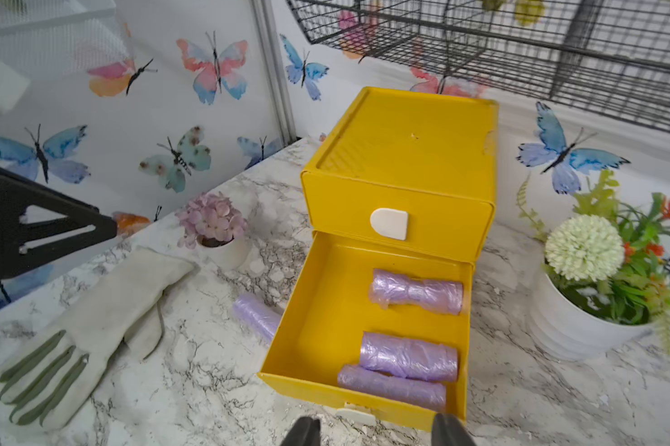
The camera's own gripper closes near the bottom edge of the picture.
the open yellow drawer at (x=307, y=322) lateral offset from jaws	left by 7.4 cm
